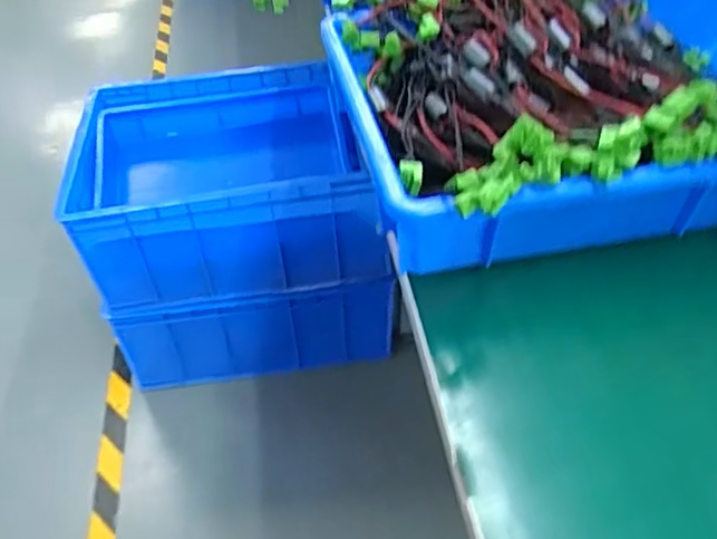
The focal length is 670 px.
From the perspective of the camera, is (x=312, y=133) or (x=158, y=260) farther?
(x=312, y=133)

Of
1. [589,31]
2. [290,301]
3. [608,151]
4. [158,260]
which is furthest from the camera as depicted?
[290,301]

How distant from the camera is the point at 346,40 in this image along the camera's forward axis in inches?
23.93

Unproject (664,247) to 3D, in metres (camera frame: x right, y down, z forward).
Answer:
(0.227, -0.017, 0.510)

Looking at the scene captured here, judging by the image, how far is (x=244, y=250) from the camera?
109.2cm

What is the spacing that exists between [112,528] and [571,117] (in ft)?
3.24

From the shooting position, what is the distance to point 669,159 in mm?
448

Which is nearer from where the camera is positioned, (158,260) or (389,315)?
(158,260)

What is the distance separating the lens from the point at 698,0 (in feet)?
2.29

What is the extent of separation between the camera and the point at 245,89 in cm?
122.0

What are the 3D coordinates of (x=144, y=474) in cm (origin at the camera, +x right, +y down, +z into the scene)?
(-37.9, 36.2, 117.7)

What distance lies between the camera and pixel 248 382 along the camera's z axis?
129.7 cm

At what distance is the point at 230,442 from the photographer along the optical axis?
1224 millimetres

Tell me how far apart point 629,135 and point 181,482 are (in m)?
0.99

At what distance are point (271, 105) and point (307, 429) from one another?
0.59 metres

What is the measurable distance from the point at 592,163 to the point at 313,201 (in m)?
0.66

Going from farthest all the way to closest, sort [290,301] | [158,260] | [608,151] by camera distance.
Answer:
1. [290,301]
2. [158,260]
3. [608,151]

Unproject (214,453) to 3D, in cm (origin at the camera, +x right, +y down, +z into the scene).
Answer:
(-26.2, 33.4, 121.4)

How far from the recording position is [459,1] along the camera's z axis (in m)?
0.60

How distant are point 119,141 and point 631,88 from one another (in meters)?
0.93

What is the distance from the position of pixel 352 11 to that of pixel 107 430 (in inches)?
36.85

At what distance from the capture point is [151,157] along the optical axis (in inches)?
48.05
